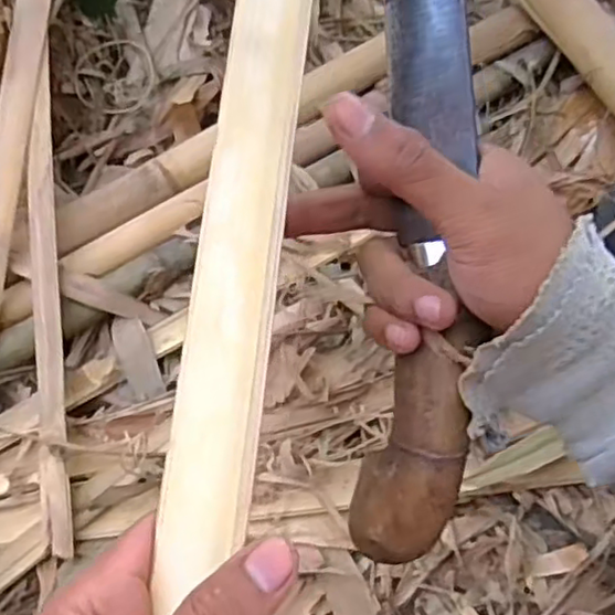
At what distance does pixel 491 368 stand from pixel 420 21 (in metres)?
0.144

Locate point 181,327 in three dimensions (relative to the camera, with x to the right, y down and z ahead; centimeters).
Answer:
(-12.9, 2.0, 76.7)

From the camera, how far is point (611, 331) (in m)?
0.241

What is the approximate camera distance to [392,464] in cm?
28.3

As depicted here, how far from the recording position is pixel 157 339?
75.8cm

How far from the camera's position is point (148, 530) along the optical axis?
23.6 centimetres

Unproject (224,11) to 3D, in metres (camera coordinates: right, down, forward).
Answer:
(-0.102, -0.370, 0.913)

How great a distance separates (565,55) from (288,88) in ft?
2.401

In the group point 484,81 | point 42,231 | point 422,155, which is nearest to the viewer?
point 422,155

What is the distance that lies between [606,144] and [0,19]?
683 mm

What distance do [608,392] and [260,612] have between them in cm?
13.8

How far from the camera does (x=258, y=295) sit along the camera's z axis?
23.7 cm

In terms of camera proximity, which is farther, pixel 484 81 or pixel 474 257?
pixel 484 81

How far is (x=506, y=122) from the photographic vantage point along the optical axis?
2.835 ft

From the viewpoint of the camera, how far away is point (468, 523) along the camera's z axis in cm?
66.5

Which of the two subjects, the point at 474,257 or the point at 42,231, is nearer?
the point at 474,257

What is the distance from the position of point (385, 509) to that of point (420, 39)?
18.7 centimetres

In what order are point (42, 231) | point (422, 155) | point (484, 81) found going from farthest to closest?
point (484, 81)
point (42, 231)
point (422, 155)

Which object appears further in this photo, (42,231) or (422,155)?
(42,231)

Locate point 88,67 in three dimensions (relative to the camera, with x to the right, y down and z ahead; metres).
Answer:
(-0.258, -0.285, 0.877)

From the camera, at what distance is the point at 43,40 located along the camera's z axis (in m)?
0.792

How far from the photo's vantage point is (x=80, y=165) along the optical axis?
868 mm

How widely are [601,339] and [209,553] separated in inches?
5.70
